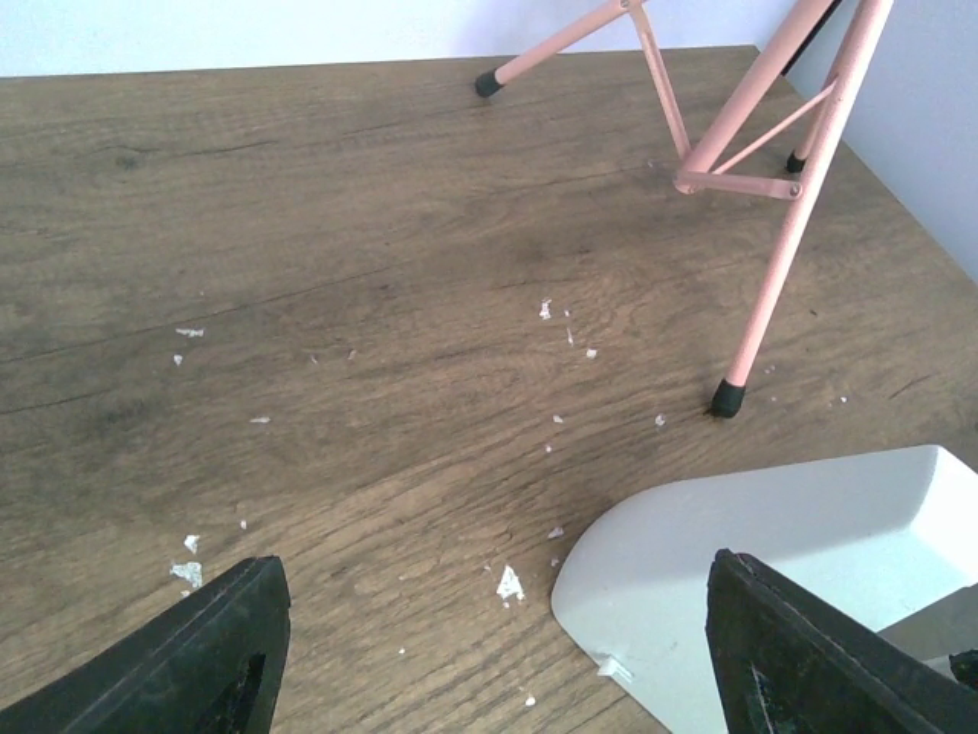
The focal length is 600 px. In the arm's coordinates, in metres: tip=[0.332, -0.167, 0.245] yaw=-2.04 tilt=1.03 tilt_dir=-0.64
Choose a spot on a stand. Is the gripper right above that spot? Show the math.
Stand: at (833, 103)
Where the gripper would land: (366, 700)
Offset right in the picture ≈ 0.222 m
Offset up in the picture ≈ 0.298 m
Picture right, in the arm's axes = (cos(yaw), sin(yaw)) = (cos(-2.04), sin(-2.04)) = (-0.452, -0.892)
Picture up, in the arm's axes = (-sin(yaw), cos(yaw)) = (0.892, -0.452)
Move = offset right × picture right + offset up × picture up = 0.222 × (-0.452, -0.892) + 0.298 × (0.892, -0.452) = (0.165, -0.333) m
New position = tip + move = (0.332, -0.167) + (0.165, -0.333) = (0.497, -0.500) m
Length of the move = √(0.165² + (-0.333)²) = 0.372 m
Lined up (within 0.02 m)? 0.372 ≥ 0.02, so no
